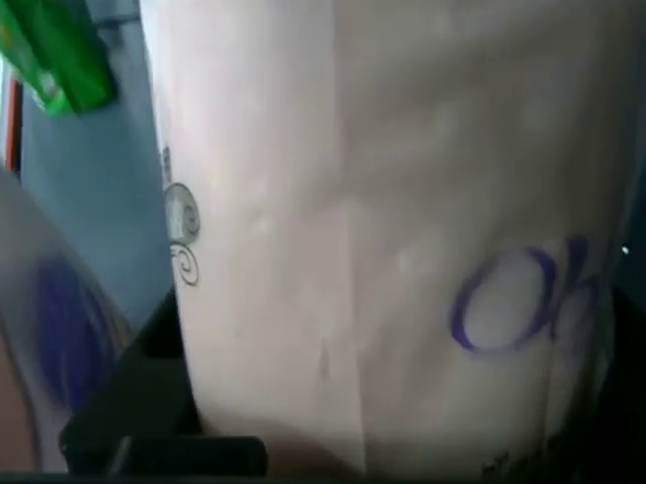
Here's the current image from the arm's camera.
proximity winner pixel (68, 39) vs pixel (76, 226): pixel (76, 226)
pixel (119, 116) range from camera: 429 millimetres
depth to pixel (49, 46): 395 millimetres
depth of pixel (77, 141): 404 millimetres
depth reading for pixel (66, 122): 423 millimetres
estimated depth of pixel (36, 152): 394 millimetres
